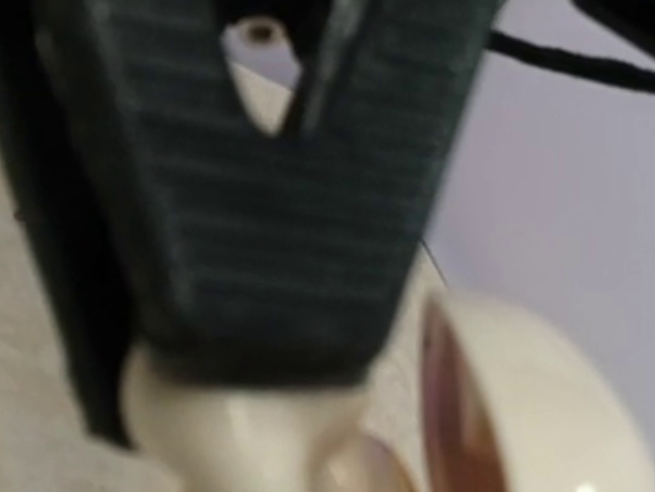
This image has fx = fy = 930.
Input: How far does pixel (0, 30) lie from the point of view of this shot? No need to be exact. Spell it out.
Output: Sixty-six millimetres.
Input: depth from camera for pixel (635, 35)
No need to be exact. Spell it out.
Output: One hundred thirty-two millimetres.
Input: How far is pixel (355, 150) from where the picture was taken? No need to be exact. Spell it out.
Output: Sixty-one millimetres.
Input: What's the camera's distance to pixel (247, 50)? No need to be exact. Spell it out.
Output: Eight hundred eighty-five millimetres.
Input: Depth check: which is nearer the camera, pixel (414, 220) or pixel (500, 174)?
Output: Pixel (414, 220).
